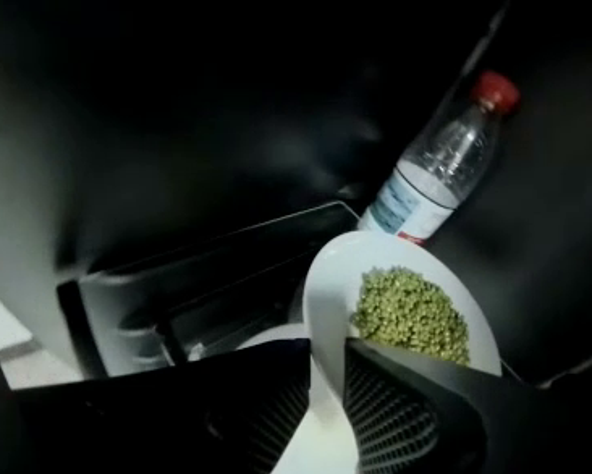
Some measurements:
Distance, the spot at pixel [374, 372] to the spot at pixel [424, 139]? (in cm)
Approximately 16.5 centimetres.
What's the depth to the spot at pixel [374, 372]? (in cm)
I'd estimate 8.1 centimetres.
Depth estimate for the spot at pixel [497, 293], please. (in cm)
Close to 18.8 centimetres.
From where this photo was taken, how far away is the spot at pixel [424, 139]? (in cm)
Its depth is about 16.3 centimetres.
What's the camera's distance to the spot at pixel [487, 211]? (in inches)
Approximately 6.9 inches.
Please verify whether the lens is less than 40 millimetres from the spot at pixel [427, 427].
No.
